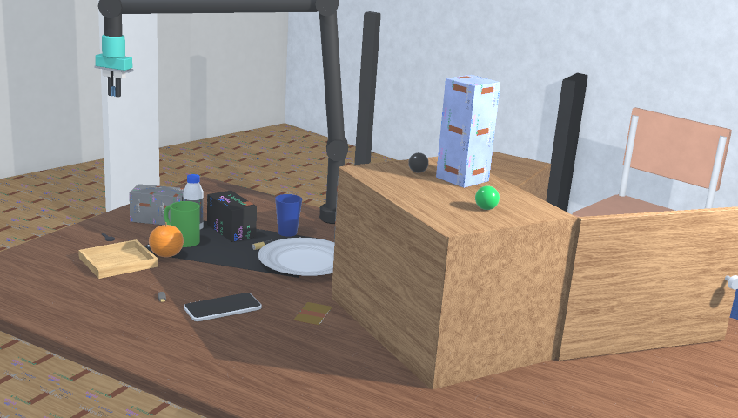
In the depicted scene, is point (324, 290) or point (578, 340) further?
point (324, 290)

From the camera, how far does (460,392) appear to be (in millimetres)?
1547

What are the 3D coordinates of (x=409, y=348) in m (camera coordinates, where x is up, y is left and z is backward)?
(-0.250, -0.072, -1.597)

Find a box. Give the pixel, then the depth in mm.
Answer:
[231,215], 2074 mm

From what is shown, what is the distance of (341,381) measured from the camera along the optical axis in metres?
1.553

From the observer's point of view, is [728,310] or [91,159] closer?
[728,310]

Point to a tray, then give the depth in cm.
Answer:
[117, 259], 196.1 cm

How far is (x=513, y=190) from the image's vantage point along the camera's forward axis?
1.698 meters

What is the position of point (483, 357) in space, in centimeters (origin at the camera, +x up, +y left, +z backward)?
(-26.3, -20.3, -158.3)

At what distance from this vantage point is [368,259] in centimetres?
169.4

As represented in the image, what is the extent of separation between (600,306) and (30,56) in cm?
404.5

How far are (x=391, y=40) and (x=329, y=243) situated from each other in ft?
12.007

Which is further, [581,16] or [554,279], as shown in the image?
[581,16]

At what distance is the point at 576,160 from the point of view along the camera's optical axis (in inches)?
191.14

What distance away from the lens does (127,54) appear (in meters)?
3.953

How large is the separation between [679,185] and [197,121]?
119.18 inches

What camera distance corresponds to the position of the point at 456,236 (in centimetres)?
145.7

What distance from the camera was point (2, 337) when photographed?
10.880 feet

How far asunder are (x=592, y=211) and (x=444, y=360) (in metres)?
2.306
